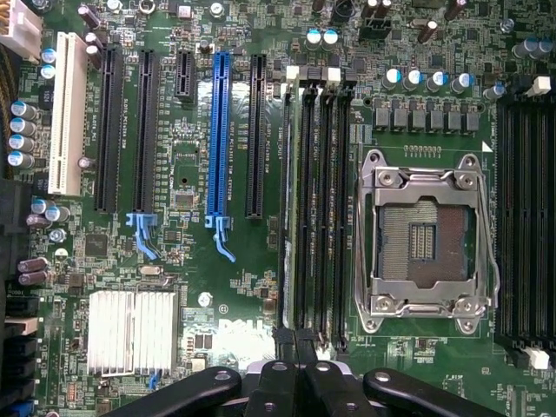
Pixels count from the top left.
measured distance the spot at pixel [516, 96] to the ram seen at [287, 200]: 140 mm
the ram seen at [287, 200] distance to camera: 193 mm
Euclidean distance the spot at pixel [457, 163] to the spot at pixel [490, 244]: 50 mm
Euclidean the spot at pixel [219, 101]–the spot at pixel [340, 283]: 122 mm
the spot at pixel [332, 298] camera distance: 192 mm
